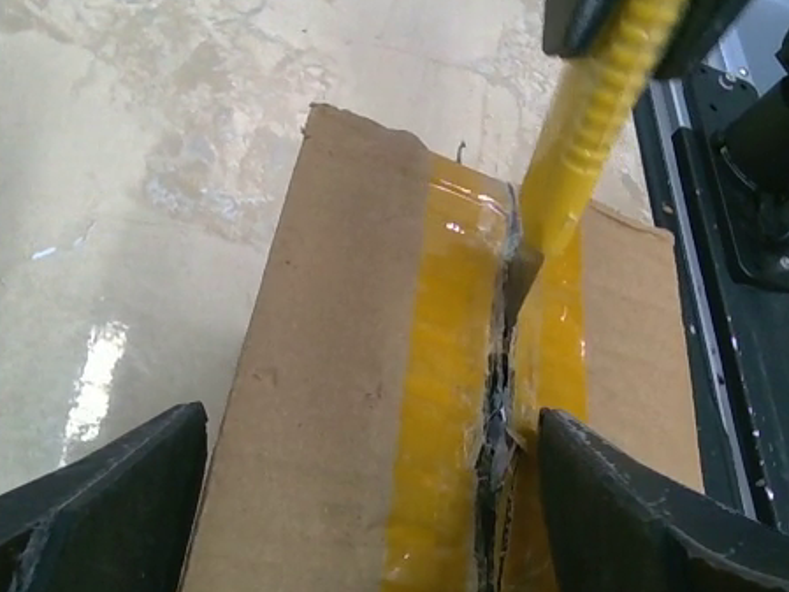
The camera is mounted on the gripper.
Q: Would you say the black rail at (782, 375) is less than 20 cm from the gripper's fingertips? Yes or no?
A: No
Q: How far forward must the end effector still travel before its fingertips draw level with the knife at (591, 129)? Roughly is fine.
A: Approximately 3 cm
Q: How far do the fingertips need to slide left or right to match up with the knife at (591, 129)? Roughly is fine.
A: Right: 4 cm
